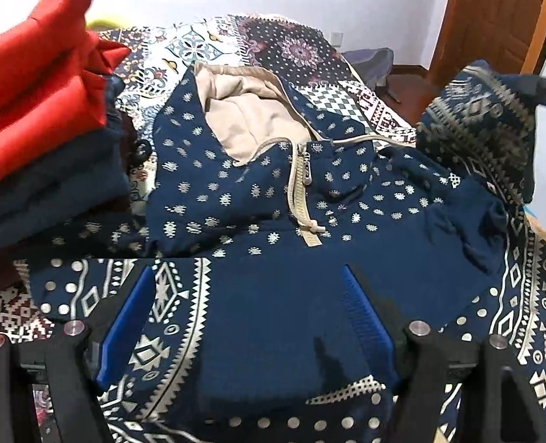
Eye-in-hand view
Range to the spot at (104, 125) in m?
0.144 m
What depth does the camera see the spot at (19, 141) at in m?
0.105 m
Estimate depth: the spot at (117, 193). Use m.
0.181 m
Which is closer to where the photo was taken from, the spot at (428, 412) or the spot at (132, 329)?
the spot at (428, 412)
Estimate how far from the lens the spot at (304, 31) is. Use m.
0.589 m
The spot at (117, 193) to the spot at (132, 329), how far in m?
0.126 m
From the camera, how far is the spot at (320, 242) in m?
0.275 m
